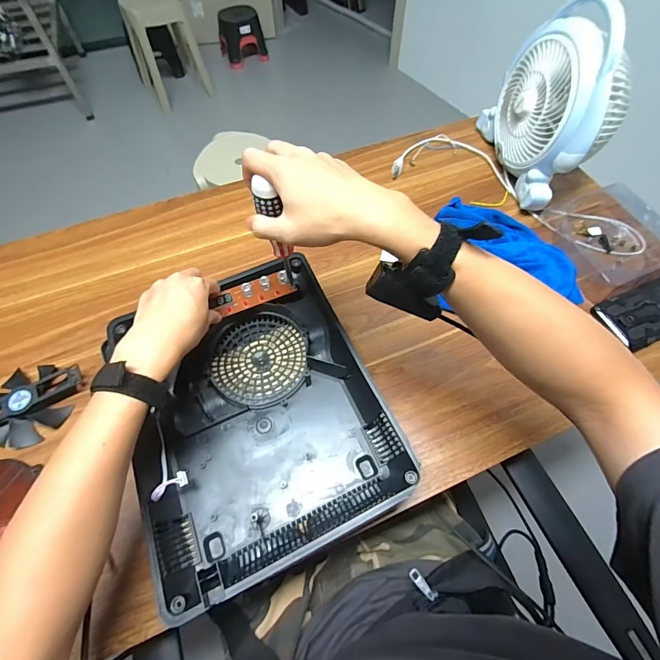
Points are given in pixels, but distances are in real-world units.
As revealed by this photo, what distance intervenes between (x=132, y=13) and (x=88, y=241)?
174.8 cm

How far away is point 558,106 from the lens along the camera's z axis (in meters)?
0.557

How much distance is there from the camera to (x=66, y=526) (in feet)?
0.939

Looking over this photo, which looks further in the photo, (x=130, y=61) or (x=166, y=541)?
(x=130, y=61)

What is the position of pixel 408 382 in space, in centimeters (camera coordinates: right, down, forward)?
(10.5, 6.9, 51.0)

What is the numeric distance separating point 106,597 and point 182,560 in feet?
0.265

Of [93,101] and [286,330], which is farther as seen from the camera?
[93,101]

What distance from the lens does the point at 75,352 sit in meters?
0.537

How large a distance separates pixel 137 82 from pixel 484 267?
251.8 centimetres

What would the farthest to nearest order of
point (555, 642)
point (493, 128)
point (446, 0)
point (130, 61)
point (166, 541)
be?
1. point (130, 61)
2. point (446, 0)
3. point (493, 128)
4. point (166, 541)
5. point (555, 642)

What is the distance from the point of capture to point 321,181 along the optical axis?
1.023ft

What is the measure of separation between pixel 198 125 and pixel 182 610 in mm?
2466

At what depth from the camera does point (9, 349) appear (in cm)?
54.0

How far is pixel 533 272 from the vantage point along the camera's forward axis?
0.552 metres

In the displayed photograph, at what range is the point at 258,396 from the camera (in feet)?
1.589

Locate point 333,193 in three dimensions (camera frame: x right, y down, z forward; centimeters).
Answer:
(0.3, -11.2, 30.6)

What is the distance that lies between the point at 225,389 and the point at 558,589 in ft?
1.655

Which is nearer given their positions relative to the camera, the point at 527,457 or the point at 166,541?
the point at 166,541

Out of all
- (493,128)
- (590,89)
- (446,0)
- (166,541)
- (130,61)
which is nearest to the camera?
(166,541)

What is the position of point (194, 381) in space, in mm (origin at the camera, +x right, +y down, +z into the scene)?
(-166, 62, 480)

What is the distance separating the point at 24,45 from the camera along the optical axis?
5.740 ft

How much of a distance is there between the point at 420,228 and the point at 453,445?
294 millimetres

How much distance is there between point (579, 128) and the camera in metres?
0.539
